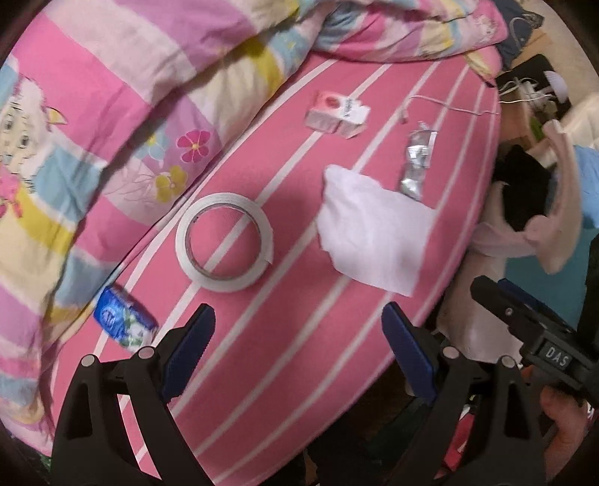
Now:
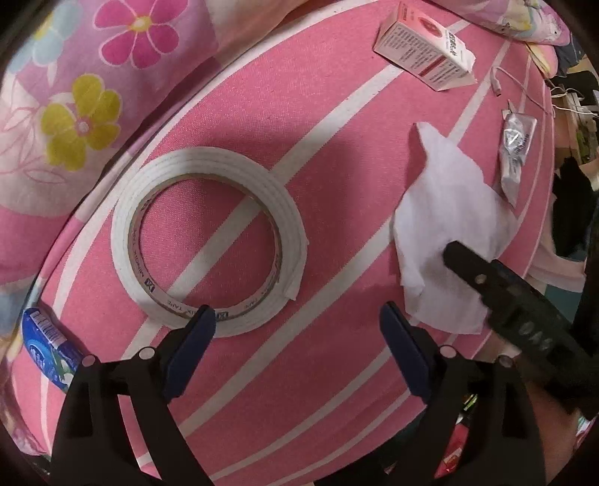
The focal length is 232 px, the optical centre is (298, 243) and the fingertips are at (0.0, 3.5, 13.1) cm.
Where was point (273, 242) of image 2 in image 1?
[257, 235]
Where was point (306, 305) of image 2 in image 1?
[278, 267]
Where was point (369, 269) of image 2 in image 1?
[308, 246]
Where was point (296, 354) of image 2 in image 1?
[276, 298]
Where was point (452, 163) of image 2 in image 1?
[353, 184]
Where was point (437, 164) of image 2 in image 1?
[341, 188]
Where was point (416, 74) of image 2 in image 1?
[331, 132]
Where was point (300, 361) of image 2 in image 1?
[279, 302]
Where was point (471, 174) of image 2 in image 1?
[372, 187]
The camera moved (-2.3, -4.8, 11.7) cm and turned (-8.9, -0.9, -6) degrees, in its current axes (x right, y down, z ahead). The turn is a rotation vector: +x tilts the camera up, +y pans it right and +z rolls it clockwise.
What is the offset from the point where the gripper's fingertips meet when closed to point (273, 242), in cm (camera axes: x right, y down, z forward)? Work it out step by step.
Same point in image 1: (257, 235)
Lens distortion: small
Corrected for the turn = (257, 235) rotated by (8.9, 0.9, 6) degrees = (263, 194)
Shift in y = 194 - 242 = -48 px
Pixels from centre = 194 - 243 = -49 px
Depth = (focal length * move down - pixels from centre * move ahead) / shift = (232 * (-4.8) - (-49) * 11.7) / (-48) = (-1113.6 - (-573.3)) / (-48) = -540.3 / (-48) = 11.3 cm
Right of the camera = (x - centre x) * depth / focal length = (273 - 298) * 11.3 / 232 = -1.2 cm
Down from the camera = (y - centre y) * depth / focal length = (242 - 243) * 11.3 / 232 = 0.0 cm
Offset = (right, down, depth) - fingertips = (-1.2, 0.0, 11.3) - (0.0, 3.5, 13.1) = (-1.2, -3.5, -1.8) cm
Between the fingers? no
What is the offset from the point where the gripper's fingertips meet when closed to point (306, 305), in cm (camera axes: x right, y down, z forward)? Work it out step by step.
Same point in image 1: (278, 267)
Lens distortion: small
Corrected for the turn = (278, 267) rotated by (8.9, 0.9, 6) degrees = (281, 229)
Shift in y = 229 - 305 = -76 px
Pixels from centre = 229 - 243 = -14 px
Depth = (focal length * move down - pixels from centre * move ahead) / shift = (232 * (-4.8) - (-14) * 11.7) / (-76) = (-1113.6 - (-163.8)) / (-76) = -949.8 / (-76) = 12.5 cm
Right of the camera = (x - centre x) * depth / focal length = (306 - 298) * 12.5 / 232 = 0.4 cm
Down from the camera = (y - centre y) * depth / focal length = (305 - 243) * 12.5 / 232 = 3.3 cm
Offset = (right, down, depth) - fingertips = (0.4, 3.3, 12.5) - (0.0, 3.5, 13.1) = (0.4, -0.2, -0.6) cm
Between the fingers? yes
